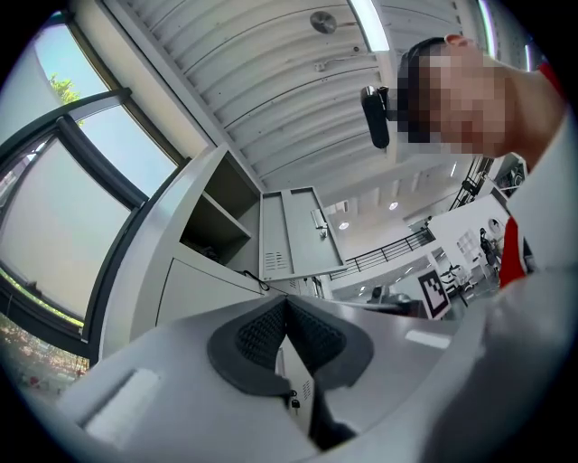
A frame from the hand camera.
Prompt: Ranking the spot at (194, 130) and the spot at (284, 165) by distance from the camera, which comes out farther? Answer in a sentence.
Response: Out of the spot at (194, 130) and the spot at (284, 165), the one further from the camera is the spot at (284, 165).

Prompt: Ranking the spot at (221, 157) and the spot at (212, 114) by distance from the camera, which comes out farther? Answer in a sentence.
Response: Out of the spot at (221, 157) and the spot at (212, 114), the one further from the camera is the spot at (212, 114).

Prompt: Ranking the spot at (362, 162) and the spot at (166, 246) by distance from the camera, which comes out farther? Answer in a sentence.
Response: Out of the spot at (362, 162) and the spot at (166, 246), the one further from the camera is the spot at (362, 162).

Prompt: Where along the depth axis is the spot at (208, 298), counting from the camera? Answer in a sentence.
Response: Relative to the camera, the spot at (208, 298) sits at a depth of 0.191 metres.

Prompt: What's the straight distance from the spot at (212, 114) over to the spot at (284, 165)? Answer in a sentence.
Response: In the real scene, the spot at (212, 114) and the spot at (284, 165) are separated by 0.978 metres, point to point.

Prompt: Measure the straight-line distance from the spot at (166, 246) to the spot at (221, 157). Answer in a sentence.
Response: The distance from the spot at (166, 246) to the spot at (221, 157) is 0.342 metres.

